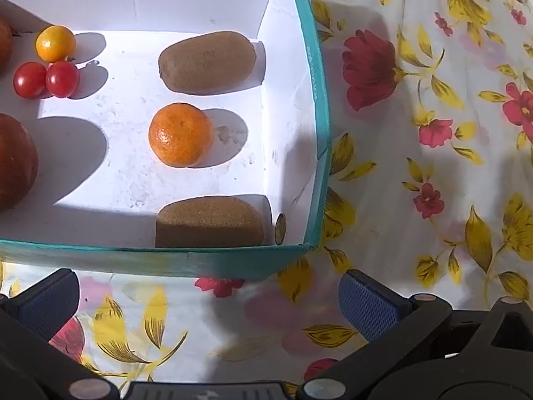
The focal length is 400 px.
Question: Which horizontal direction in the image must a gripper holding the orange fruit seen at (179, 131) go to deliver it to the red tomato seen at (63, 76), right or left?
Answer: Left

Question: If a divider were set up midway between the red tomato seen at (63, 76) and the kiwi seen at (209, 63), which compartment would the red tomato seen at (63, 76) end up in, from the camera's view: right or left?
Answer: Left

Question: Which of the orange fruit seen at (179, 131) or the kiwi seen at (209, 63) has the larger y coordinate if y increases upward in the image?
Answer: The kiwi

